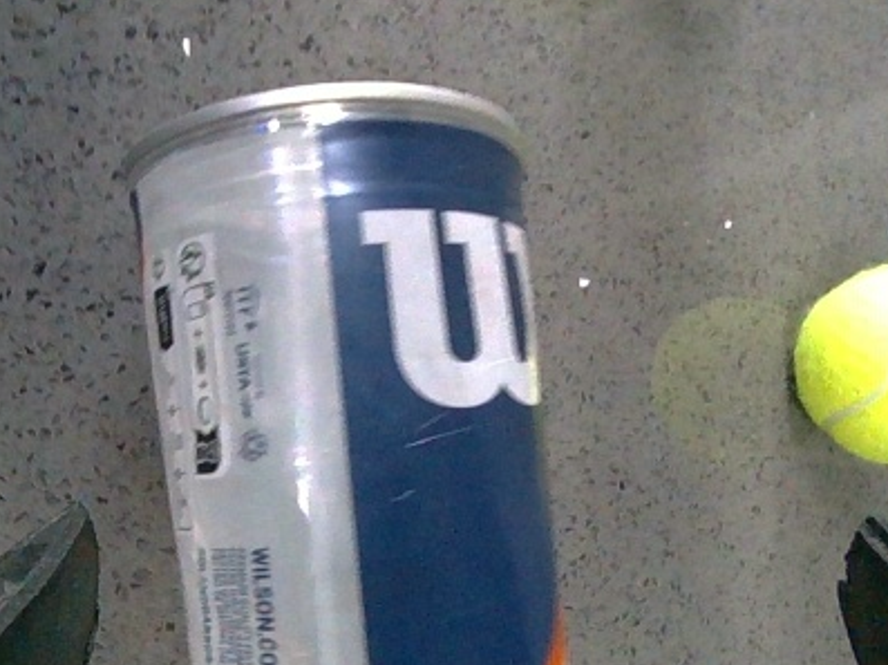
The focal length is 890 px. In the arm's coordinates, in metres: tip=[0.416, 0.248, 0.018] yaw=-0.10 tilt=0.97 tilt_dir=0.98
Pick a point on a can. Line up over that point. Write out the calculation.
Can: pixel (365, 486)
Spot straight below the gripper: (360, 544)
Offset right in the picture ~ -0.001 m
Offset up in the picture ~ 0.007 m
Picture right, in the arm's axes = (cos(yaw), sin(yaw)) = (cos(-0.10), sin(-0.10)) = (0.995, -0.100)
Picture up, in the arm's axes = (-sin(yaw), cos(yaw)) = (0.100, 0.995)
Move = offset right * picture right + offset up * picture up = -0.001 * (0.995, -0.100) + 0.007 * (0.100, 0.995) = (0.000, 0.007) m
New position = tip + move = (0.416, 0.248) + (0.000, 0.007) = (0.416, 0.255) m
Distance to move = sqrt(0.000**2 + 0.007**2) = 0.007 m
Lined up already (within 0.02 m)? 0.007 < 0.02, so yes
